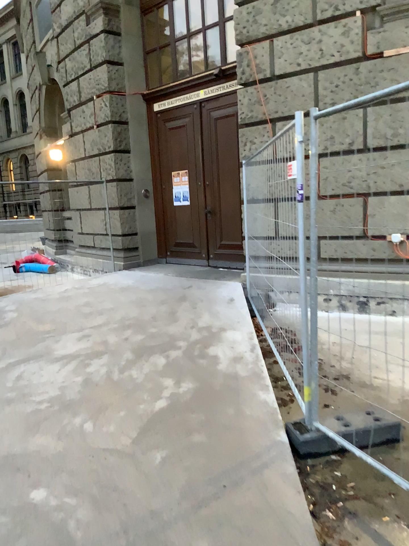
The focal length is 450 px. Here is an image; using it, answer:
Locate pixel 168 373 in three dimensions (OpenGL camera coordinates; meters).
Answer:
(-0.28, -0.86, -3.64)

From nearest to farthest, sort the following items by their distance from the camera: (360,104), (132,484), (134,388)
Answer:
1. (360,104)
2. (132,484)
3. (134,388)

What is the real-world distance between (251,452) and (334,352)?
67.5 inches

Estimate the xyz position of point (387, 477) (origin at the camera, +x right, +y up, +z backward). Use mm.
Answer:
(955, -1092, -2344)

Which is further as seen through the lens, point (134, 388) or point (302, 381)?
point (134, 388)

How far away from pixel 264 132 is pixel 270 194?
458 mm

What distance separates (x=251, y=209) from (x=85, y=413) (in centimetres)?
207

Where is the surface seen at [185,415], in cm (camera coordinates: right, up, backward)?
(-12, -98, -297)

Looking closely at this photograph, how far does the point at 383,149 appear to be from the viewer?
2.05 meters

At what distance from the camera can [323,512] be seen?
2182 mm

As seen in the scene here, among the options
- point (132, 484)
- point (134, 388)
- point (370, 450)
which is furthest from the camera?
point (134, 388)

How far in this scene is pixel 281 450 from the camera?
101 inches

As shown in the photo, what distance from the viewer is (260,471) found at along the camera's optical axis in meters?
2.39

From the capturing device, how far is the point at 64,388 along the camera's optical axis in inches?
137

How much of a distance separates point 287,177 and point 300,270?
2.43ft

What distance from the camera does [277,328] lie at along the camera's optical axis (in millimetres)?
3727

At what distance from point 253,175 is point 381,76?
1.61 meters

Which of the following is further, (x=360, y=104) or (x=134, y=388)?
(x=134, y=388)

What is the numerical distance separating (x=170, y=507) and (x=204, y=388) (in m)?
1.25

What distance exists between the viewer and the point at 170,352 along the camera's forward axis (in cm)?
408

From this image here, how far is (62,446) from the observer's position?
2713 millimetres

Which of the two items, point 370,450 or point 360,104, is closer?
point 360,104

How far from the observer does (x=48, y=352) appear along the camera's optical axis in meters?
4.24
